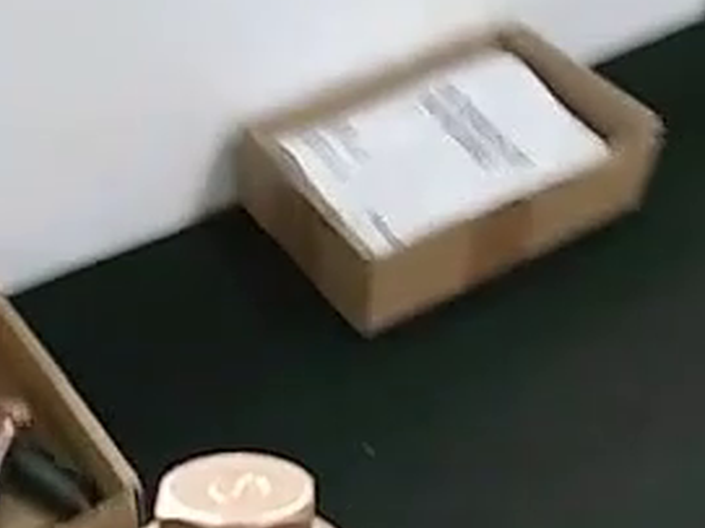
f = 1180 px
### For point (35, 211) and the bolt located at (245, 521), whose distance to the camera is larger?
point (35, 211)

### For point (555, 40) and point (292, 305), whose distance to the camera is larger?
point (555, 40)

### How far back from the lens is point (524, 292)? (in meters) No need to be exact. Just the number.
0.63

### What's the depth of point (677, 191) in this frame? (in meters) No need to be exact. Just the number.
0.71

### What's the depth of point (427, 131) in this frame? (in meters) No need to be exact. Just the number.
0.66

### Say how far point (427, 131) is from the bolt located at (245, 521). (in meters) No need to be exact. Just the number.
0.57

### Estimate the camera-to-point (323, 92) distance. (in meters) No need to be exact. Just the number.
0.66

